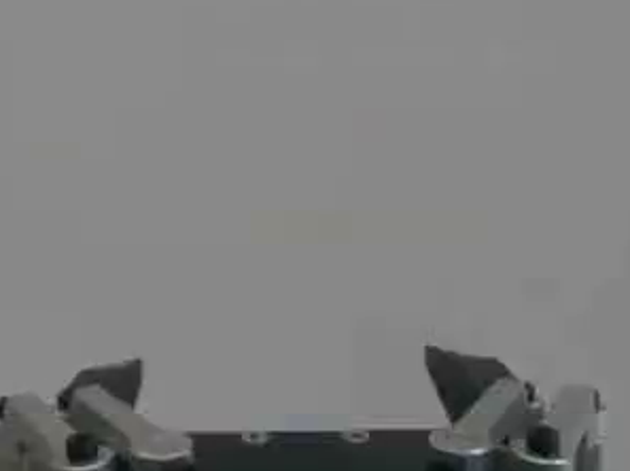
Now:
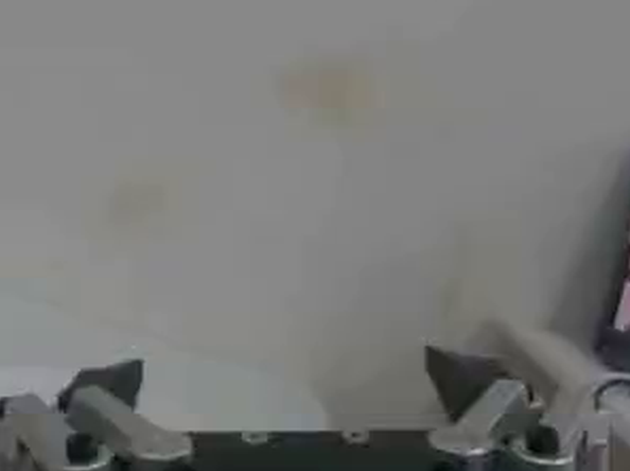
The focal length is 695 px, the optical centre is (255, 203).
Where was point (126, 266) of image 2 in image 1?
out of view
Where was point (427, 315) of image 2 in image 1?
out of view
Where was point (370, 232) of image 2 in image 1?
out of view
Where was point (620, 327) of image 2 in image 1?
out of view
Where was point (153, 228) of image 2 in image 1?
out of view
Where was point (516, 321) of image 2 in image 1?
out of view
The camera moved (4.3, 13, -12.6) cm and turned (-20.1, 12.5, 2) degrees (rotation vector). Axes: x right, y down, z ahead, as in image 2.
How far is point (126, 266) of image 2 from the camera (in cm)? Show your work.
Match in image 1: out of view, so can't triangulate
Depth by eye ≈ 74.2 cm
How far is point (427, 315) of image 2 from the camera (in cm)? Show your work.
Match in image 1: out of view, so can't triangulate
Depth by eye ≈ 79.3 cm
